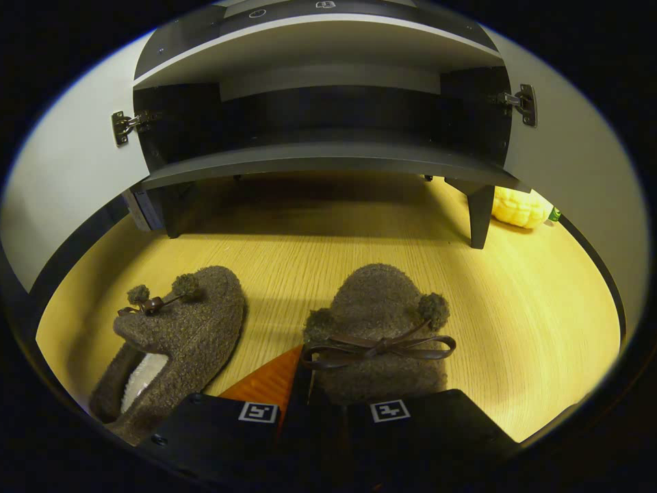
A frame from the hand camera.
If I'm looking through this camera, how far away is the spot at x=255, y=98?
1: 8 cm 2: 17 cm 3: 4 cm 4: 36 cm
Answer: 4
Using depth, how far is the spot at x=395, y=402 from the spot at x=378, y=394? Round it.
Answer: 2 cm
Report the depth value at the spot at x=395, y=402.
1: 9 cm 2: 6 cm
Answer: 2
